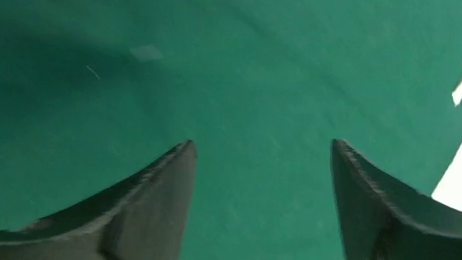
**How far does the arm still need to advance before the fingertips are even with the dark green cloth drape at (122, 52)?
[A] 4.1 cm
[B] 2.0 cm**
A

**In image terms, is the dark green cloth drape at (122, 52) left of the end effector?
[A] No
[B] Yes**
B

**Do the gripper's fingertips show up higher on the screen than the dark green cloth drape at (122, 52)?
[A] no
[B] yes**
A

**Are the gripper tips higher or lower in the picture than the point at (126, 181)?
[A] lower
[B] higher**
B

